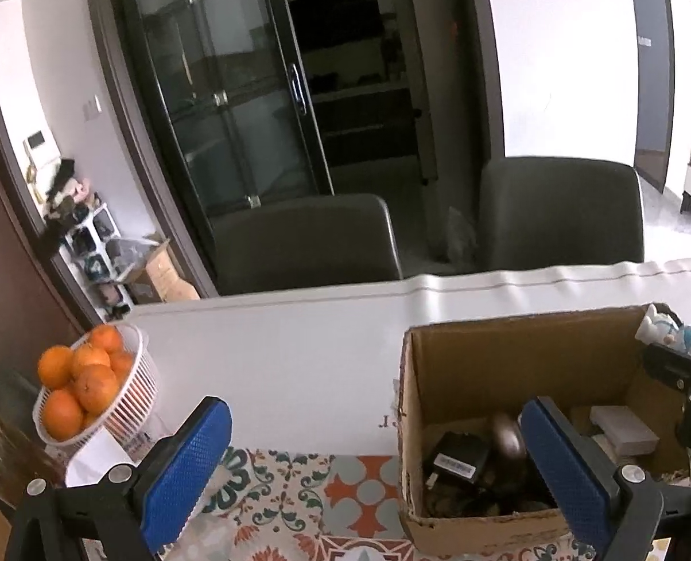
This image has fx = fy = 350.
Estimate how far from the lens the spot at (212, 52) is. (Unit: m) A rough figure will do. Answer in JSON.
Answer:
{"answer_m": 1.16}
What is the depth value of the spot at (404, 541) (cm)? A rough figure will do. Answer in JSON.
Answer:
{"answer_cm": 25}
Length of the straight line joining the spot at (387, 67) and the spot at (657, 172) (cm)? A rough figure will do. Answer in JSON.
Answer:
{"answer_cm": 259}
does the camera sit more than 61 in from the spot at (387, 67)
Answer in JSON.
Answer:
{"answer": true}
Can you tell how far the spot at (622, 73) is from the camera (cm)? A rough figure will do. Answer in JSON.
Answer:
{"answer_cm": 85}
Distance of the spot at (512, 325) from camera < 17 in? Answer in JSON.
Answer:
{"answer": true}
